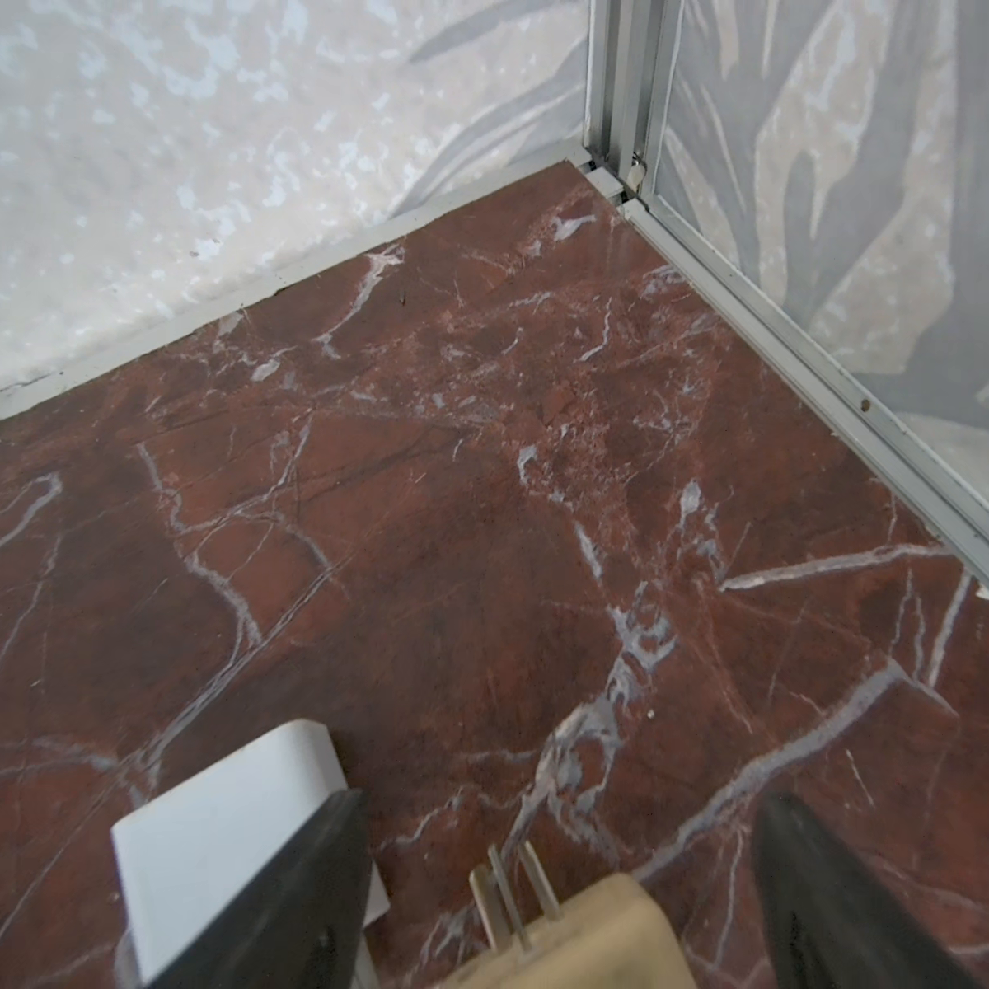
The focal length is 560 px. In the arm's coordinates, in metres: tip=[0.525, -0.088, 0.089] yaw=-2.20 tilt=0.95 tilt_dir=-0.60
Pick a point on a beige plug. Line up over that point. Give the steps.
Beige plug: at (592, 933)
Spot straight below the gripper: (573, 814)
Gap right in the picture ≈ 0.004 m
Gap up in the picture ≈ -0.019 m
Picture right, in the arm's axes = (cos(yaw), sin(yaw)) = (cos(-2.20), sin(-2.20)) = (-0.589, -0.808)
Picture up, in the arm's axes = (-sin(yaw), cos(yaw)) = (0.808, -0.589)
Move = gap right * picture right + gap up * picture up = 0.004 * (-0.589, -0.808) + (-0.019) * (0.808, -0.589) = (-0.018, 0.008) m
Target = tip + move = (0.525, -0.088) + (-0.018, 0.008) = (0.507, -0.080) m
Distance to move = sqrt((-0.018)^2 + 0.008^2) = 0.01970 m
Lined up before the move (within 0.02 m)? 0.01970 < 0.02, so yes
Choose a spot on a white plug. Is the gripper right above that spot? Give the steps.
White plug: at (234, 846)
Spot straight below the gripper: (573, 814)
Gap right in the picture ≈ -0.083 m
Gap up in the picture ≈ -0.007 m
Picture right, in the arm's axes = (cos(yaw), sin(yaw)) = (cos(-2.20), sin(-2.20)) = (-0.589, -0.808)
Picture up, in the arm's axes = (-sin(yaw), cos(yaw)) = (0.808, -0.589)
Move = gap right * picture right + gap up * picture up = -0.083 * (-0.589, -0.808) + (-0.007) * (0.808, -0.589) = (0.043, 0.071) m
Target = tip + move = (0.525, -0.088) + (0.043, 0.071) = (0.568, -0.017) m
Distance to move = sqrt(0.043^2 + 0.071^2) = 0.083 m
Lined up (within 0.02 m)? 0.083 >= 0.02, so no
